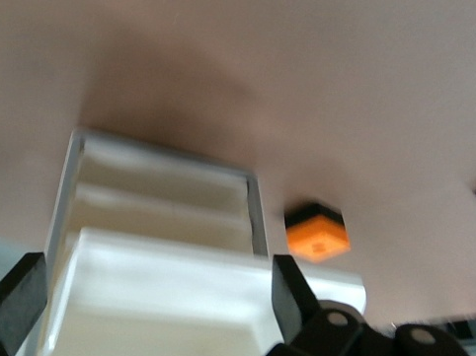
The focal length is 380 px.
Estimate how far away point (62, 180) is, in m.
0.473
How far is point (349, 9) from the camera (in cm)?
37.6
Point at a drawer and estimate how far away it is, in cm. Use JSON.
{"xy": [160, 194], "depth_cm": 55.6}
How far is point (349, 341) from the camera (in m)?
0.096
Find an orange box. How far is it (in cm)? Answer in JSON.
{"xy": [317, 235], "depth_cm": 63.2}
